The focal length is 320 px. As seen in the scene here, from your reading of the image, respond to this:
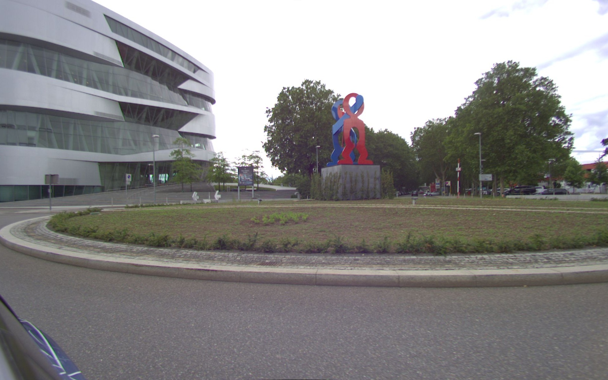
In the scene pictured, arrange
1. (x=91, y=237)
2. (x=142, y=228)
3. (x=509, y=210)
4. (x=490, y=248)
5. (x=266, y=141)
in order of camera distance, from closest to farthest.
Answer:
(x=490, y=248)
(x=91, y=237)
(x=142, y=228)
(x=509, y=210)
(x=266, y=141)

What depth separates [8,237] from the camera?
8819 millimetres

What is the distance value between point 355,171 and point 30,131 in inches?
2988

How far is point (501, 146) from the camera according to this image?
158 ft

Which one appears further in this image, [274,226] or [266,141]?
[266,141]

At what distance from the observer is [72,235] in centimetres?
944

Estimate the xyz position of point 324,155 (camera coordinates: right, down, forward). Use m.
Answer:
(4.49, -5.78, 56.77)

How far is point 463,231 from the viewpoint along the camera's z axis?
790 centimetres

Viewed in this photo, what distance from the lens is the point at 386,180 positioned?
846 inches

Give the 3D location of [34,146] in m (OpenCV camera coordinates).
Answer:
(-55.48, -8.66, 66.32)

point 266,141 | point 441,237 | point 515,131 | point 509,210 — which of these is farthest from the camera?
point 266,141

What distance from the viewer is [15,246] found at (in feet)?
25.3

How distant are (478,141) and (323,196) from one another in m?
39.6

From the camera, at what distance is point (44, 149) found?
6723 cm

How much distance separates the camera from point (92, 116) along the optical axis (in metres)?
76.1

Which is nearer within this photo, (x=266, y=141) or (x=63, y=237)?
(x=63, y=237)

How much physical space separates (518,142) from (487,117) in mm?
6019

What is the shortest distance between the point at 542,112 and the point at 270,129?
45739mm

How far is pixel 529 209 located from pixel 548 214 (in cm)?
193

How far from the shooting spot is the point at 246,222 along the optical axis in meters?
10.8

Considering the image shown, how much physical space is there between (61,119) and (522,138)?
9259cm

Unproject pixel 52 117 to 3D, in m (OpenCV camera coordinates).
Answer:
(-54.72, -15.39, 70.04)

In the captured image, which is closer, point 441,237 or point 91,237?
point 441,237
